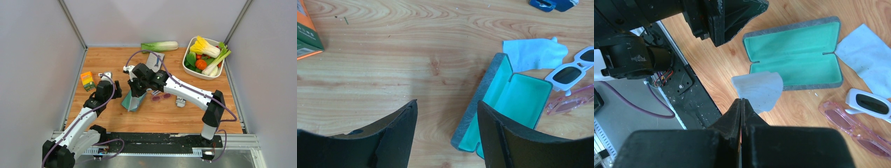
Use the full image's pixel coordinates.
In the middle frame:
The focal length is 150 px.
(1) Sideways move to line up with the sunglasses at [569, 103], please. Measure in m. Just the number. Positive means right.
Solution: 0.224
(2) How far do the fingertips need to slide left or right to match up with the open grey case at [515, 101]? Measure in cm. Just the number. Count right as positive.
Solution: 11.7
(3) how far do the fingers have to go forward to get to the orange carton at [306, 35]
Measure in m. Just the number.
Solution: 0.098
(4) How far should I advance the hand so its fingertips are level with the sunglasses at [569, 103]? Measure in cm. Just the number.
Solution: 6.7
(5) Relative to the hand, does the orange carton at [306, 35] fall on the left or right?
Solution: left
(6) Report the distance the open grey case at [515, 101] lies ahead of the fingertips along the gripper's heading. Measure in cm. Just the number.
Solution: 6.3
